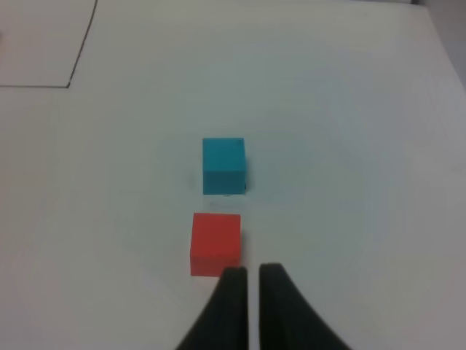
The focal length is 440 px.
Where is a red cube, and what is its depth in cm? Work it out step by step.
Pixel: (215, 244)
Edges: (214, 276), (217, 214)
Size in pixels = √((217 − 214)² + (276 − 214)²) = 62 px
Real size ≈ 5.5 cm
Depth = focal length × real size ÷ size in pixels = 440 × 5.5 ÷ 62 = 39.0 cm
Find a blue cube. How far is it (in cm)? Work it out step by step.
Pixel: (223, 165)
Edges: (224, 138), (224, 194)
Size in pixels = 194 − 138 = 56 px
Real size ≈ 5.6 cm
Depth = focal length × real size ÷ size in pixels = 440 × 5.6 ÷ 56 = 44.0 cm
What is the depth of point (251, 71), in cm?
57.0
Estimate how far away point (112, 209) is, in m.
0.423
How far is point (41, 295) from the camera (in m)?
0.367
